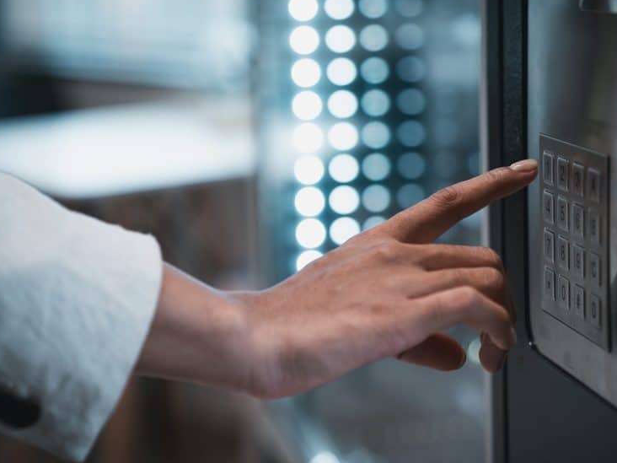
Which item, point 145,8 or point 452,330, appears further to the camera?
point 145,8

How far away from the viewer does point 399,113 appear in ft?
5.75

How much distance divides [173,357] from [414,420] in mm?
1288

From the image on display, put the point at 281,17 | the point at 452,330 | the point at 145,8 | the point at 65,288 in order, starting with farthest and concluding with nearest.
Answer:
the point at 145,8 → the point at 452,330 → the point at 281,17 → the point at 65,288

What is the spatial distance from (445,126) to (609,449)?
125cm

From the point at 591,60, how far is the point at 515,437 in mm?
286

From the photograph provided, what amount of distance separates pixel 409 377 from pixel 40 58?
2.50 metres

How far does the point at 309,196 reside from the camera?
1641mm

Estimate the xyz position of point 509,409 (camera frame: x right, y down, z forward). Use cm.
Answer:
(14, 12, 74)

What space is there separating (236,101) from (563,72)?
9.19ft

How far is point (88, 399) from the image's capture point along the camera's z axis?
57 centimetres

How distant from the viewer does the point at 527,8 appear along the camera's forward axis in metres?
0.65

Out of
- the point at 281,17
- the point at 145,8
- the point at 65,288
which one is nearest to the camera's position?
the point at 65,288

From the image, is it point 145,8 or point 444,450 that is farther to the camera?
point 145,8

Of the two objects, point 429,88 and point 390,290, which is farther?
point 429,88

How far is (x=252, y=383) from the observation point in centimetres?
58

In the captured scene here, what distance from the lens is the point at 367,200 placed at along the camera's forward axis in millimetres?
1709

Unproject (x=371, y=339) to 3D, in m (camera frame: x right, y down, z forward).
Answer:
(0.03, 0.06, 0.57)

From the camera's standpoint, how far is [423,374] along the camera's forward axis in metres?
1.99

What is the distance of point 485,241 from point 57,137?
7.65 feet

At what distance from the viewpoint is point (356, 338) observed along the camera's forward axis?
1.88ft

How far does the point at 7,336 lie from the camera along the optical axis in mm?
557

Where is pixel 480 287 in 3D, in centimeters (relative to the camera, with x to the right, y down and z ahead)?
(10, 3, 61)
